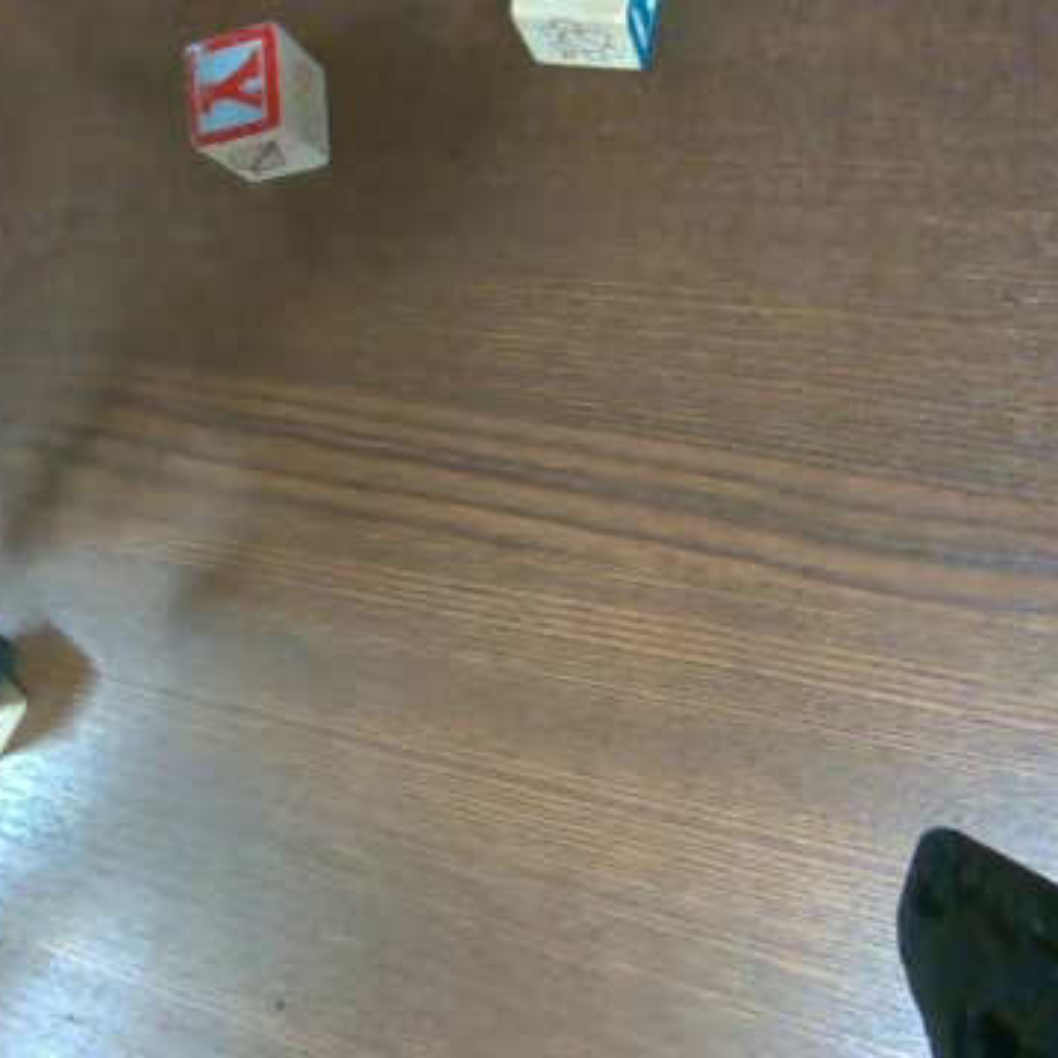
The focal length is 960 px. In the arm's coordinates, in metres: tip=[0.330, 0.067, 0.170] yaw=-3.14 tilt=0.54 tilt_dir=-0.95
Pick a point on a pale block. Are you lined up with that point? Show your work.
Pale block: at (257, 77)
Going straight down, the gripper lands at: (655, 653)
Offset right in the picture ≈ -0.110 m
Offset up in the picture ≈ 0.164 m
Picture right, in the arm's axes = (cos(yaw), sin(yaw)) = (cos(-3.14), sin(-3.14)) = (-1.000, -0.002)
Picture up, in the arm's axes = (-sin(yaw), cos(yaw)) = (0.002, -1.000)
Move = offset right × picture right + offset up × picture up = -0.110 × (-1.000, -0.002) + 0.164 × (0.002, -1.000) = (0.110, -0.164) m
New position = tip + move = (0.330, 0.067) + (0.110, -0.164) = (0.440, -0.097) m
Distance to move = √(0.110² + (-0.164)²) = 0.197 m
Lined up (within 0.02 m)? 0.197 ≥ 0.02, so no
